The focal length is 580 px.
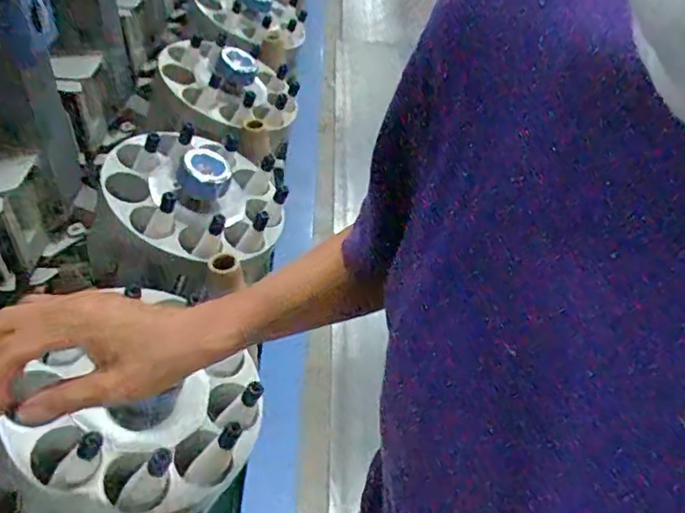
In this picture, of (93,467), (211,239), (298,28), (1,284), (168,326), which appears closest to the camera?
(168,326)

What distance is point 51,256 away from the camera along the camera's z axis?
34.90 inches

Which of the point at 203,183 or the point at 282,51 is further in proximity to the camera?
the point at 282,51

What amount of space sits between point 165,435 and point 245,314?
0.793 ft

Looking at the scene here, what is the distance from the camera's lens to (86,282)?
35.52 inches

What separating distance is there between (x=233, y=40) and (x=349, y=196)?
4.460ft

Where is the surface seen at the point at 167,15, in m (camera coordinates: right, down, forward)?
(-0.389, -0.536, 1.297)

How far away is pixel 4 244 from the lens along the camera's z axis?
0.805m

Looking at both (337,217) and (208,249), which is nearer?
(208,249)

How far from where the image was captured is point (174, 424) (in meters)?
0.564

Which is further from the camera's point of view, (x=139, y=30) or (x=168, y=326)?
(x=139, y=30)

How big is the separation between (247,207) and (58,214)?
0.285m

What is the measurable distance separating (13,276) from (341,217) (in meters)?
1.583

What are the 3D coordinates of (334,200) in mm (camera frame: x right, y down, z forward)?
(-31, -221, 2314)

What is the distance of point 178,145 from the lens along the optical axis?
82.6cm

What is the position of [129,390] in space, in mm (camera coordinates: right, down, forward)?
(-131, 82, 359)

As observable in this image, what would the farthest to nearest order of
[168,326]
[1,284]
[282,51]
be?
[282,51]
[1,284]
[168,326]

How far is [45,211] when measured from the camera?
827 mm

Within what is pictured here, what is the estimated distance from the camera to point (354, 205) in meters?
2.402

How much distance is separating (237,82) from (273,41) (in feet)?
0.656

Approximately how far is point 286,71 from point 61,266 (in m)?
0.550

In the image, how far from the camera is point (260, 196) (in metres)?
0.857

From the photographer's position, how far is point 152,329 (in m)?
0.376
